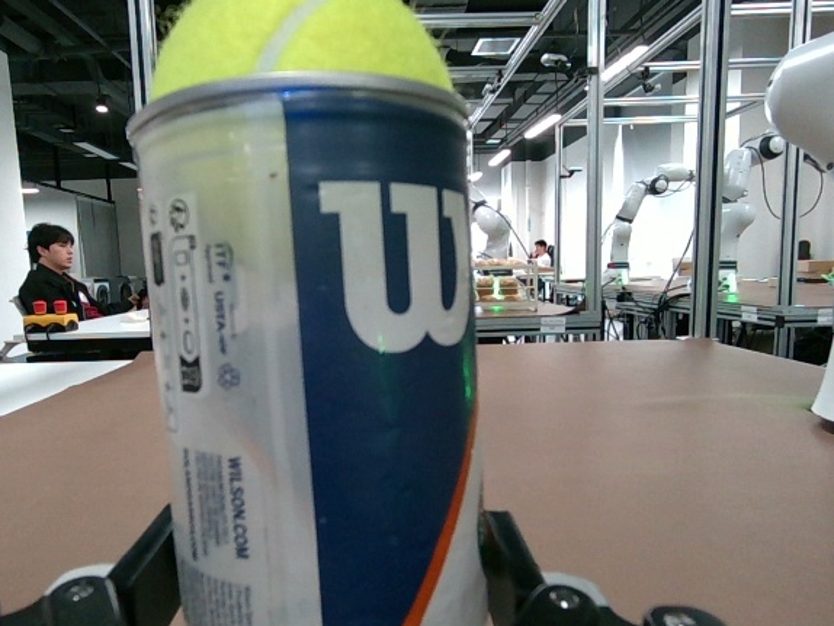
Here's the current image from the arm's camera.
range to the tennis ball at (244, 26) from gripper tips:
13 cm.
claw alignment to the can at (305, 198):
0 cm left; 9 cm up.
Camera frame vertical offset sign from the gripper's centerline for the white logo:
Up.
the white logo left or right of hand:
Right.
